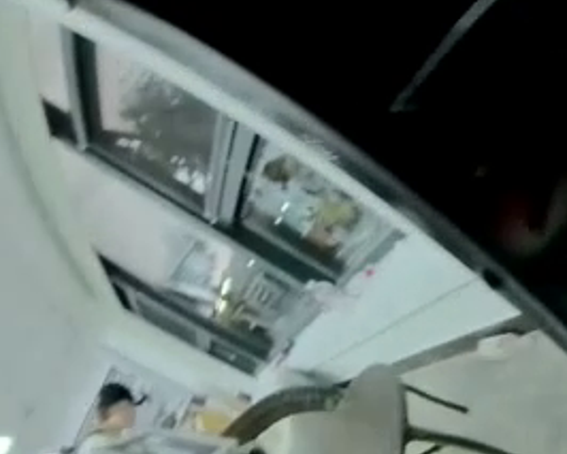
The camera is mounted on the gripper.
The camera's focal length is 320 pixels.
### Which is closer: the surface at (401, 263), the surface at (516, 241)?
The surface at (516, 241) is nearer the lens.

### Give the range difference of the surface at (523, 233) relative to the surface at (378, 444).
Roughly -0.243 m.

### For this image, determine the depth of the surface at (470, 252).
About 0.196 m.

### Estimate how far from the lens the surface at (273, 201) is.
1.412 m or so.

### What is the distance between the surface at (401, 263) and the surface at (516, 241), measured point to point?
roughly 0.855 m

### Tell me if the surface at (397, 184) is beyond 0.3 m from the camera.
no

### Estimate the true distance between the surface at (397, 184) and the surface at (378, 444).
About 0.459 m.

